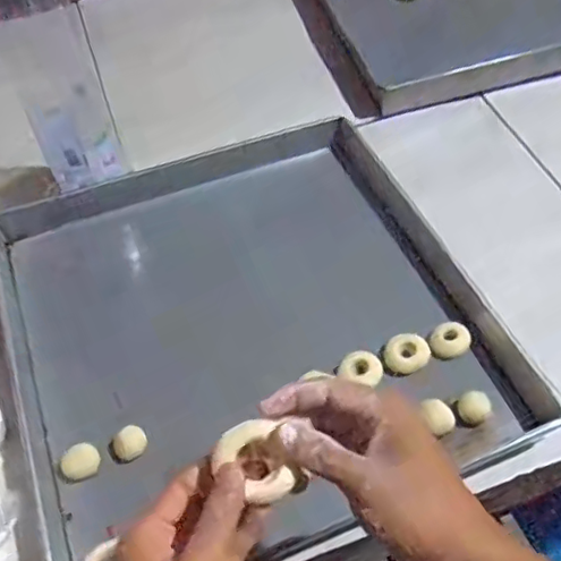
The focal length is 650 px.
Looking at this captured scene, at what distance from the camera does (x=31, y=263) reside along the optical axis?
75.7cm

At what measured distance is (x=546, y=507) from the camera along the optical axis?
4.546 feet

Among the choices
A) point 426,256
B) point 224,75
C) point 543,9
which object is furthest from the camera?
point 224,75

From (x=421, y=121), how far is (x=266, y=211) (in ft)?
0.768

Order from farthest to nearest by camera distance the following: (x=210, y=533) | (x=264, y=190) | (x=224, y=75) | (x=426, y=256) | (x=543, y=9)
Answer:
(x=224, y=75) → (x=543, y=9) → (x=264, y=190) → (x=426, y=256) → (x=210, y=533)

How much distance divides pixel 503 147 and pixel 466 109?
6.7cm

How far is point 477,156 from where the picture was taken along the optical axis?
80.9 cm

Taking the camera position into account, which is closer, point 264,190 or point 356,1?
point 264,190

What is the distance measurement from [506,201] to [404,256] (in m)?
0.178

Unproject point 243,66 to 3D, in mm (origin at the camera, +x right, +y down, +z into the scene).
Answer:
(-69, -397, 1198)

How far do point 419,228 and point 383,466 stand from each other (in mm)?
394

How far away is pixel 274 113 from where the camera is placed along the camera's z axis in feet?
4.030

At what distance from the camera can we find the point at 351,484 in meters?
0.361

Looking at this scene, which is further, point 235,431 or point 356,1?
point 356,1

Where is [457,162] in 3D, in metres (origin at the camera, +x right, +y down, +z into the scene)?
(0.226, -0.151, 0.823)

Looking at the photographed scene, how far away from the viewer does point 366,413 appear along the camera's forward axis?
15.30 inches

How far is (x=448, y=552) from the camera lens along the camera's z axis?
35.0 centimetres

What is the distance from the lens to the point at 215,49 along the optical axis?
3.899 ft

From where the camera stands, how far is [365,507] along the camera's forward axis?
0.358m

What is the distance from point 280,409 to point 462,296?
337 millimetres

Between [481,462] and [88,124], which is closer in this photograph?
[481,462]

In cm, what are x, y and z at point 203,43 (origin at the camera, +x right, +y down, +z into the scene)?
(-14.1, -43.4, 118.5)

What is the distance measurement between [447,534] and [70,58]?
1.990 ft
